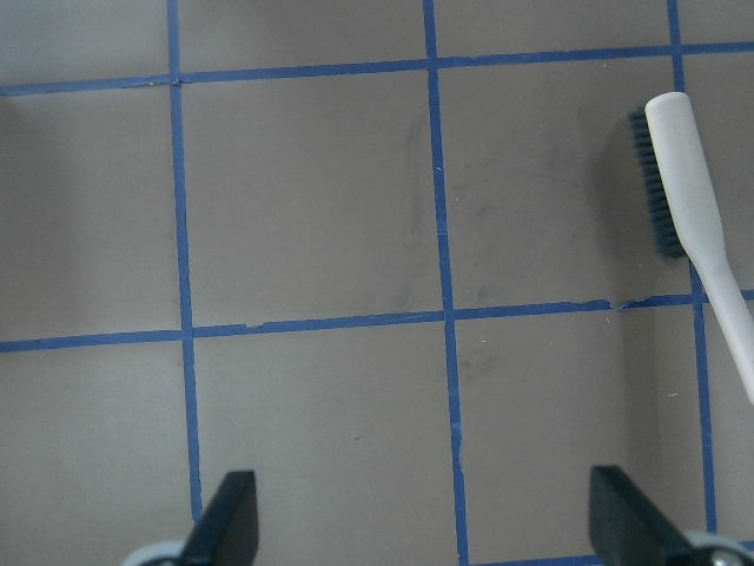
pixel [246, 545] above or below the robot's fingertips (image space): Below
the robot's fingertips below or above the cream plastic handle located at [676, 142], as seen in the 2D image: Below
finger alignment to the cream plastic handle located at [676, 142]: Right 24.2 cm, up 15.0 cm
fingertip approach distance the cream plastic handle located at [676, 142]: 32.0 cm
